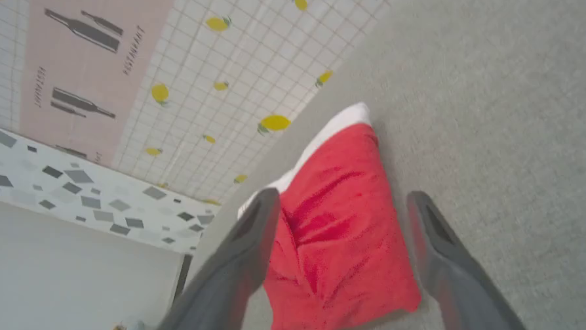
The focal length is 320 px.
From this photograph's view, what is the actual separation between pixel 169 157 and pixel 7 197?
84.3 centimetres

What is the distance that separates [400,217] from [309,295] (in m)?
0.085

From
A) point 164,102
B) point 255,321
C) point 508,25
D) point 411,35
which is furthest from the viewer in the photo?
point 164,102

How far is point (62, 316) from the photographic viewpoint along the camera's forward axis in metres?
1.626

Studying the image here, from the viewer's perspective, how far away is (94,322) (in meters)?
1.682

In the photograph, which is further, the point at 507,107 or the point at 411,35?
the point at 411,35

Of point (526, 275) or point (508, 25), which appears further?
point (508, 25)

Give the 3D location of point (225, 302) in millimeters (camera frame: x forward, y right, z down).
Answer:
(72, -14, 30)

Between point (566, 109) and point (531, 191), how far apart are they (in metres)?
0.044

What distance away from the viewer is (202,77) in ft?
3.389

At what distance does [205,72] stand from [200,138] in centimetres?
28.5

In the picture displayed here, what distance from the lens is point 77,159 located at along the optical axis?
1.337 m

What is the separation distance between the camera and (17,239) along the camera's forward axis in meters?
1.636

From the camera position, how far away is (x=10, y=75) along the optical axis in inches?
41.93

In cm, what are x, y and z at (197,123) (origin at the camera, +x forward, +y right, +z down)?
(117.1, -32.2, -14.2)

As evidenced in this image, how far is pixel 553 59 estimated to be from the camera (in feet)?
0.512

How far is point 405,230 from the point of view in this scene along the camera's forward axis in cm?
20.0

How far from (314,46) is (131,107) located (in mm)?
637

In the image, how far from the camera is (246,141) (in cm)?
122.8

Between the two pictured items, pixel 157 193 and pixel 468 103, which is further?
pixel 157 193

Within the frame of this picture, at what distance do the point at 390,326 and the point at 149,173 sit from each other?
4.418 ft

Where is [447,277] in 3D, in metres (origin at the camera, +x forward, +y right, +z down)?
(0.073, 0.037, 0.027)

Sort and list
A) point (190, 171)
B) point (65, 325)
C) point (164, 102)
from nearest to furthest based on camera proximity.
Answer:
point (164, 102) → point (190, 171) → point (65, 325)
